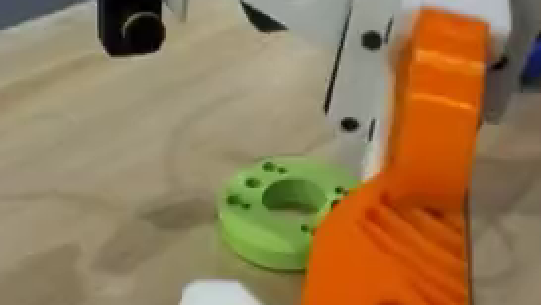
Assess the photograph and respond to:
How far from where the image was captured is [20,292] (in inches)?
15.92

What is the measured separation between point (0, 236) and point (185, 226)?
0.104 metres

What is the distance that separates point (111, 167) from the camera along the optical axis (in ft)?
1.632

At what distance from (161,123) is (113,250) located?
0.446 ft

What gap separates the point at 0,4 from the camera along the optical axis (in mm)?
1602

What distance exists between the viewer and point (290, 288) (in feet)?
1.307

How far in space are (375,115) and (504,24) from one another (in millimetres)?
96

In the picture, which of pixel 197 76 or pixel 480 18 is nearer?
pixel 480 18

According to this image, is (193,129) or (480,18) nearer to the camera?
(480,18)

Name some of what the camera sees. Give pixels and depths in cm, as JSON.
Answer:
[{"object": "holder", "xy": [250, 238], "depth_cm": 40.7}, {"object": "lime-green disc", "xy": [282, 210], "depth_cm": 45.1}]

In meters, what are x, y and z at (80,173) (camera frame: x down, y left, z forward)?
(0.014, 0.122, 0.494)

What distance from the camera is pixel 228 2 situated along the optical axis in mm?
720

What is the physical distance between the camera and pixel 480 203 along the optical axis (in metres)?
0.460

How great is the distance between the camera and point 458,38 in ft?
0.577

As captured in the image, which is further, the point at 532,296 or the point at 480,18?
the point at 532,296

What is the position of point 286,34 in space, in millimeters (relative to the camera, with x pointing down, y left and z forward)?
(-105, -16, 663)

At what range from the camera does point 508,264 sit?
0.411 meters

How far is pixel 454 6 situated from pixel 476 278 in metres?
0.244
